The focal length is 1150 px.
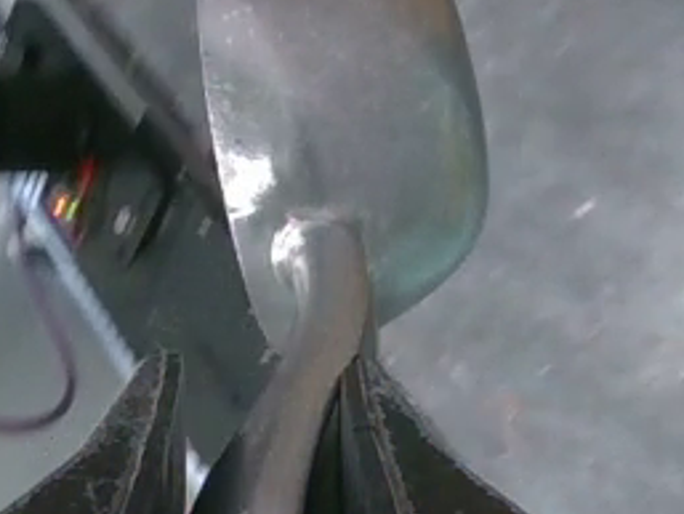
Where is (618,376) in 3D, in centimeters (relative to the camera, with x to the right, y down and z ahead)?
(10.4, 4.5, 44.0)

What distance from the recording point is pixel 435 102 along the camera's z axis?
6.74 inches

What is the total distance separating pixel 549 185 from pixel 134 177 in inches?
10.74

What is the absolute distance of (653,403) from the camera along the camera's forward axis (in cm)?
43.1

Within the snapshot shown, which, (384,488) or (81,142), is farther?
(81,142)

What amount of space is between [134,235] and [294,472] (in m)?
0.534

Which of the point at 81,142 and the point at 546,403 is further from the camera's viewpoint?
the point at 81,142

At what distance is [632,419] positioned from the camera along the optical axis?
43.8 cm

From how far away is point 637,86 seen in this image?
428 millimetres

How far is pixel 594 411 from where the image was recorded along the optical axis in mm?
449

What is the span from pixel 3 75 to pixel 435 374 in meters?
0.309

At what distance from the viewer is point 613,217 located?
1.439 feet

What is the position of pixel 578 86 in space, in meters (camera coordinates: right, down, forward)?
(0.090, -0.065, 0.445)

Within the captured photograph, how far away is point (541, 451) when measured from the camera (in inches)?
18.40

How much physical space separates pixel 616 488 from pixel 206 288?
0.254 metres

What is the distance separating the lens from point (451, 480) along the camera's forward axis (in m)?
0.101

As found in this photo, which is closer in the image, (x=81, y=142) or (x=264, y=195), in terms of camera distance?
(x=264, y=195)
